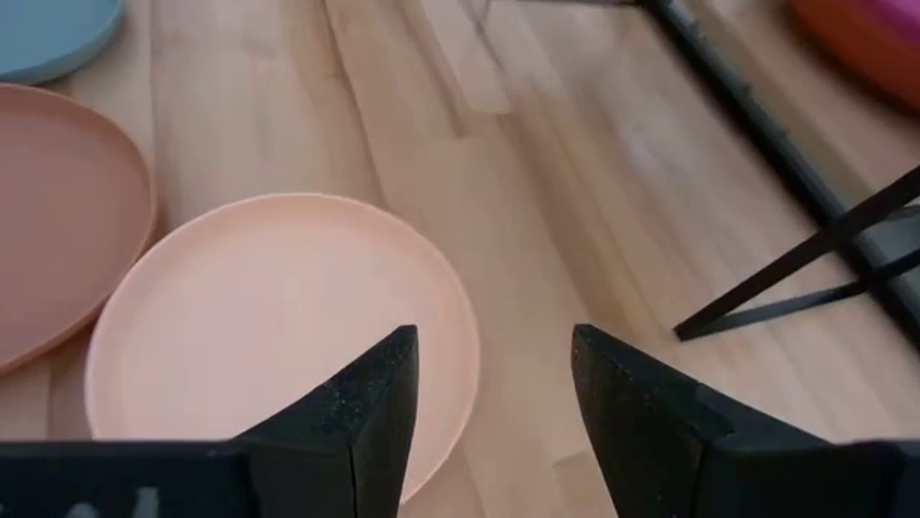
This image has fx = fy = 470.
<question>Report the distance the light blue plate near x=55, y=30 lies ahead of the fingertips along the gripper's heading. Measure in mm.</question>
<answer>263 mm</answer>
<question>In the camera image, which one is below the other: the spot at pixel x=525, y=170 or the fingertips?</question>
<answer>the fingertips</answer>
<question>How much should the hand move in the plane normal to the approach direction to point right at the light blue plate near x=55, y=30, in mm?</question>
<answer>left 293 mm, then up 93 mm</answer>
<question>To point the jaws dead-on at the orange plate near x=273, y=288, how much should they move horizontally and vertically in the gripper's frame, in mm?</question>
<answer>left 117 mm, then down 53 mm</answer>
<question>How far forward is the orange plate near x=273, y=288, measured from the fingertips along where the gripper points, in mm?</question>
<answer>150 mm</answer>
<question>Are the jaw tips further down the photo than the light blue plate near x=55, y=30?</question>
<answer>yes</answer>
